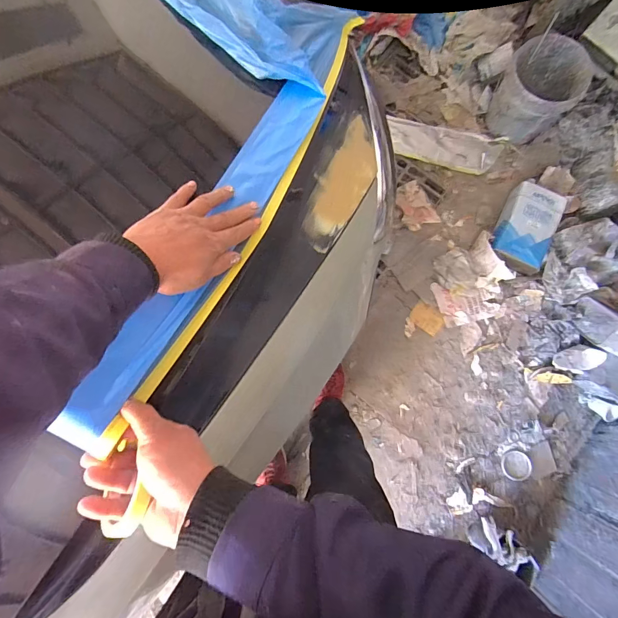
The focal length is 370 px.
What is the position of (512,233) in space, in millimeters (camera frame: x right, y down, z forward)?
(720, -267, 1309)

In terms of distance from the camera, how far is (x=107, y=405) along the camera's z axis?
1.245 ft

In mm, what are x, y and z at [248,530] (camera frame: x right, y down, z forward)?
(-49, 180, 301)

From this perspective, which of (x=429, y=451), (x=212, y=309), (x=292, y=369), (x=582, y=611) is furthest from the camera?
(x=429, y=451)

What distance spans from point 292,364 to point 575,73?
158.6cm

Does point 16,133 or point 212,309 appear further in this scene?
point 16,133

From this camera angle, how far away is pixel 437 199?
1.457 m

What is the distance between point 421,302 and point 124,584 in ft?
3.896

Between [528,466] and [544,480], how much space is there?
0.066 meters

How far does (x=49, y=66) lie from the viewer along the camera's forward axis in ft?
4.551

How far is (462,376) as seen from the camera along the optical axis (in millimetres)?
1352

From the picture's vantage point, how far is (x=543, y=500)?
125.3 centimetres

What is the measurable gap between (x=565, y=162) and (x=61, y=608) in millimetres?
1833

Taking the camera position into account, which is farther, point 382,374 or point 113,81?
point 113,81

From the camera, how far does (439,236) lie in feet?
4.719

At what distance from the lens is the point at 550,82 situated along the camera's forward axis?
1418 mm

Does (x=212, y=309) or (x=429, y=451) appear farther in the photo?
(x=429, y=451)

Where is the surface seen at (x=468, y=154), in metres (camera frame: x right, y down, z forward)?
(0.644, -0.624, 1.495)

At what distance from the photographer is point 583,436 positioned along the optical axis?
1.298 m

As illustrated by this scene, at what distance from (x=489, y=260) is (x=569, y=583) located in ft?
3.259

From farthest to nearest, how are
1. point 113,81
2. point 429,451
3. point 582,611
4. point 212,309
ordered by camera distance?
1. point 113,81
2. point 429,451
3. point 582,611
4. point 212,309

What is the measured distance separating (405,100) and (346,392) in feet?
3.924

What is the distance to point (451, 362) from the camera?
135.5 cm
